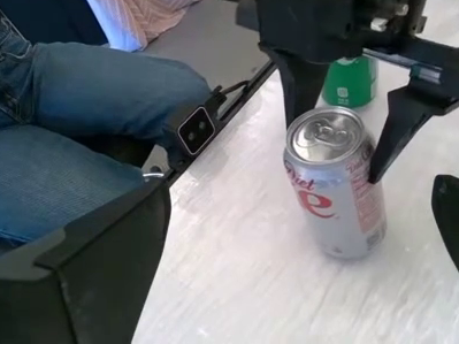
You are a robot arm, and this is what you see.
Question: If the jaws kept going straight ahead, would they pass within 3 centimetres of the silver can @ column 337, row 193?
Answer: no

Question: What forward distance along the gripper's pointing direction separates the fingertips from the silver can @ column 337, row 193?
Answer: 12.2 centimetres ahead.

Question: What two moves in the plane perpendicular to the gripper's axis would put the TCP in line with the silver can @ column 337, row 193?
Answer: Shift 3.6 centimetres to the right and 6.9 centimetres down.

